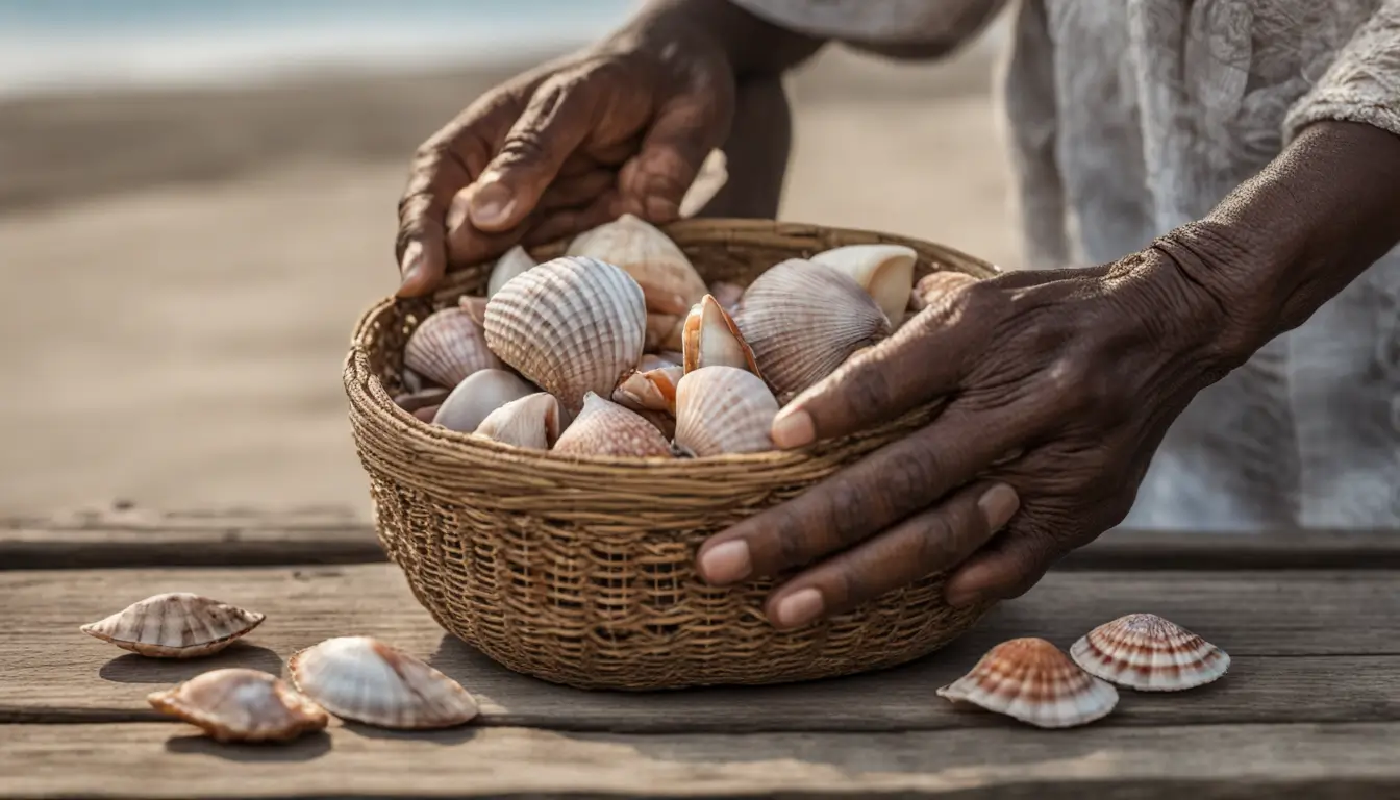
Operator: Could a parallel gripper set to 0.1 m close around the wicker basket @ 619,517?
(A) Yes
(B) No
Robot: (B)
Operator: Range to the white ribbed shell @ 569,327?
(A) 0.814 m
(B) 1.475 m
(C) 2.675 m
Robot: (A)
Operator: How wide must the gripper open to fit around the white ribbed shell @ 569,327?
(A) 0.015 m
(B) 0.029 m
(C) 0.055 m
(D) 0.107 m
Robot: (C)
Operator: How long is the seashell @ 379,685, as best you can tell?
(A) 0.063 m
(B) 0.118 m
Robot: (A)
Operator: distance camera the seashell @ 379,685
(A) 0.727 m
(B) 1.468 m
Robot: (A)
